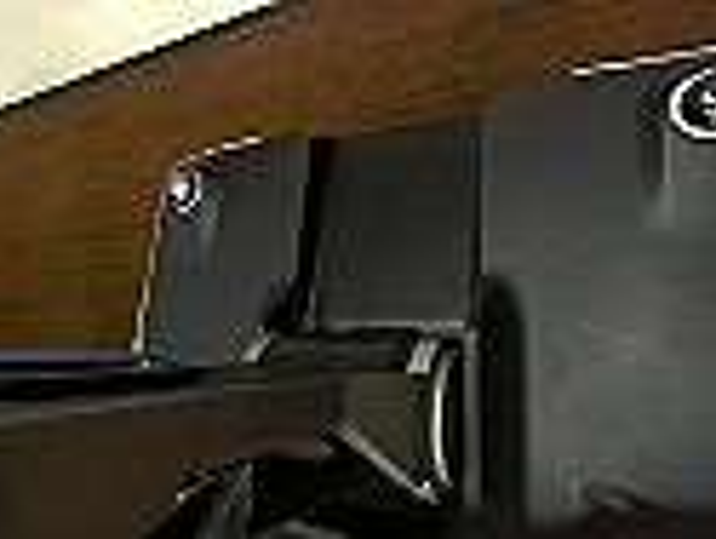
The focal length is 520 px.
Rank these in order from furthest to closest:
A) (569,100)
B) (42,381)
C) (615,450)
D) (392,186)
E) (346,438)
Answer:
1. (392,186)
2. (569,100)
3. (615,450)
4. (346,438)
5. (42,381)

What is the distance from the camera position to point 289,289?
1.758 feet

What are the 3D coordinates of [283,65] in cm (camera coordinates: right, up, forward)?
(-13.2, 36.1, 91.1)

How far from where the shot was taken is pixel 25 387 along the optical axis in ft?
0.664

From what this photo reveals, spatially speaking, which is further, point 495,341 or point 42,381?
point 495,341

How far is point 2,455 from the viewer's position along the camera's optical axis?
13.6 cm

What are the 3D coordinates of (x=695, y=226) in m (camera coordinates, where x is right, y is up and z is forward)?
(0.251, 0.032, 0.395)

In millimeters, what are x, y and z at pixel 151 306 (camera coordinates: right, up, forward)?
(-255, -46, 631)

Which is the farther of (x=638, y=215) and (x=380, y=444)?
(x=638, y=215)

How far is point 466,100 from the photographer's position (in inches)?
30.10

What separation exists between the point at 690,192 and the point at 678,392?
150 mm

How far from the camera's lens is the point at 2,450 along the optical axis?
136 millimetres

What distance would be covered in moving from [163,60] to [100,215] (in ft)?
1.156

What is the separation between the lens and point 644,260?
40.3cm

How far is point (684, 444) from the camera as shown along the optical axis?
0.369 m

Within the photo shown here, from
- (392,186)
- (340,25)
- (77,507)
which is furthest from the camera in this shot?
(340,25)

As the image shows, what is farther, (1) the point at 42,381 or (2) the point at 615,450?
(2) the point at 615,450

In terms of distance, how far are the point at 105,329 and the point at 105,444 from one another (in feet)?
3.238

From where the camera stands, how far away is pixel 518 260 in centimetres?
43.6

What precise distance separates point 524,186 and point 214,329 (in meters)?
0.355

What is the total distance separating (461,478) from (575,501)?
8.6 centimetres

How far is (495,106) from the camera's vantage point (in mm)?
478

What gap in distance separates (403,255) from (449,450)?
0.214 meters
